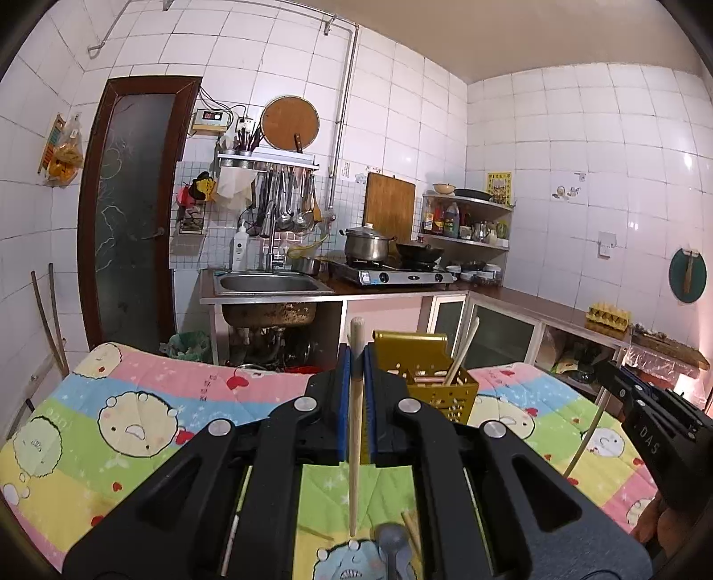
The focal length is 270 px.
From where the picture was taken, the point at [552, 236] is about 1.645 meters away.
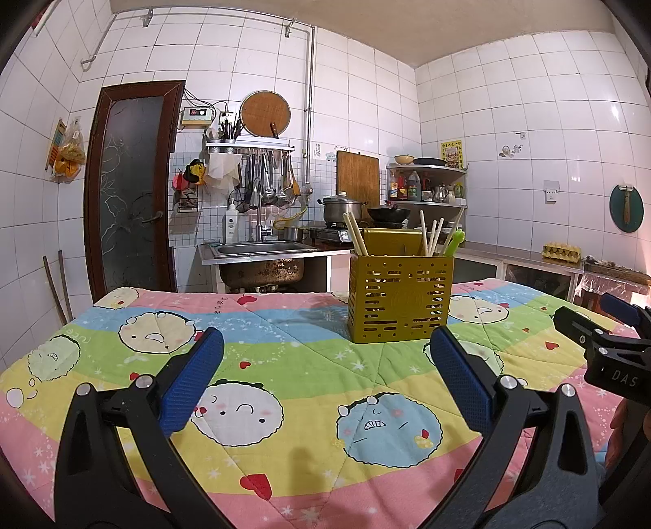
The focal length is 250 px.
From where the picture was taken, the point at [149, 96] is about 1.090 meters away.
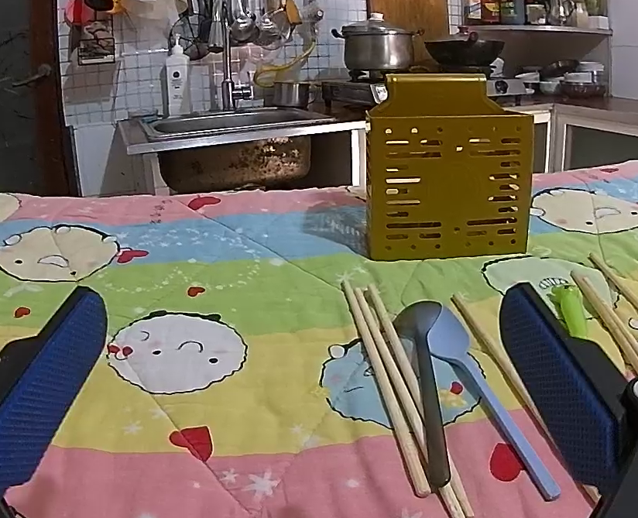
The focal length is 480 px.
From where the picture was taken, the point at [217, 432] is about 0.237 meters away.
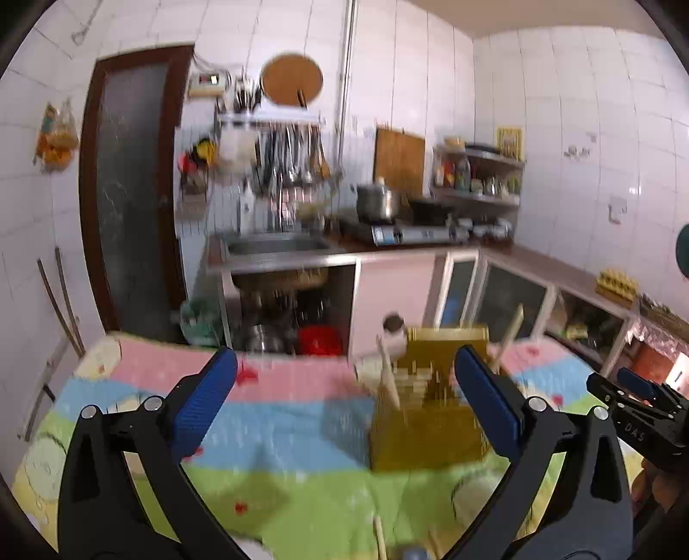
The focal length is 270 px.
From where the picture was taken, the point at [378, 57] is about 1.371 meters away.
